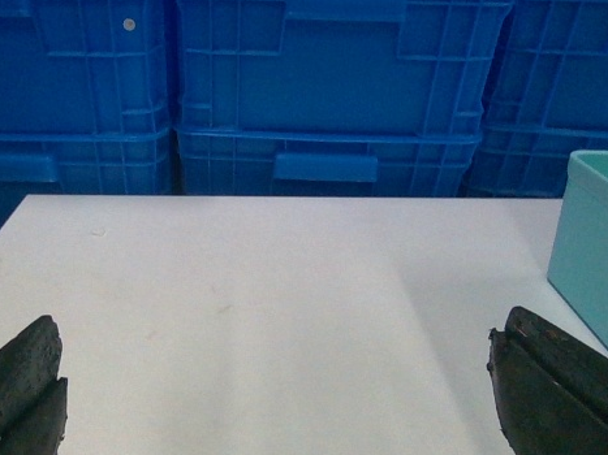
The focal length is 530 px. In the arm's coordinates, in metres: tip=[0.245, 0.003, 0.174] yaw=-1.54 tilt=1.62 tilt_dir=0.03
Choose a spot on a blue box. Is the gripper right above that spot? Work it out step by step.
Blue box: pixel (600, 246)
Going straight down, the gripper lands: below the picture
Error right in the picture ≈ 0.233 m
Error up in the picture ≈ 0.216 m
Picture right, in the arm's axes = (cos(yaw), sin(yaw)) = (cos(-1.54), sin(-1.54)) = (0.031, -1.000)
Picture up, in the arm's axes = (-sin(yaw), cos(yaw)) = (1.000, 0.031)
Move = error right × picture right + error up × picture up = 0.233 × (0.031, -1.000) + 0.216 × (1.000, 0.031) = (0.223, -0.226) m
Target = tip + move = (0.245, 0.003) + (0.223, -0.226) = (0.468, -0.223) m
Length of the move = √(0.223² + (-0.226)²) = 0.317 m
Lined up (within 0.02 m)? 0.317 ≥ 0.02, so no
